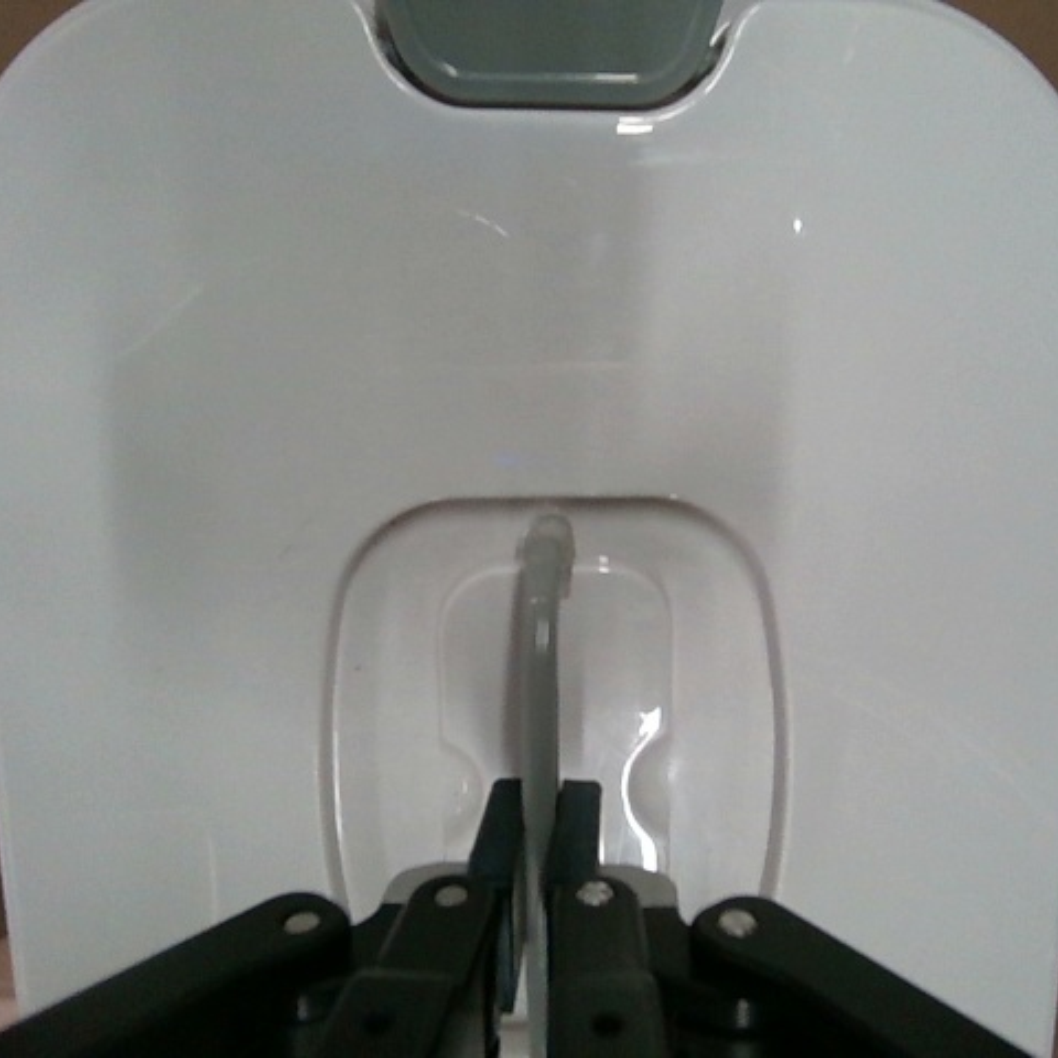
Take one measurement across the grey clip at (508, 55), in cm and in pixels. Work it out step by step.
Real size: about 5.9 cm
Opposite edges: (393, 55), (717, 55)
Size in pixels = 717 - 393 = 324 px
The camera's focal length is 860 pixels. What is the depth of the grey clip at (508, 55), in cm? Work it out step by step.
Distance from the camera = focal length * real size / size in pixels = 860 * 5.9 / 324 = 15.7 cm
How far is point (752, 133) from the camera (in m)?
0.160
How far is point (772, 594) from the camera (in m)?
0.177
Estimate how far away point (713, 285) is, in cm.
16.5
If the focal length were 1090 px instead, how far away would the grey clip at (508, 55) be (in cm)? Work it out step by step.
Distance from the camera = focal length * real size / size in pixels = 1090 * 5.9 / 324 = 19.8 cm
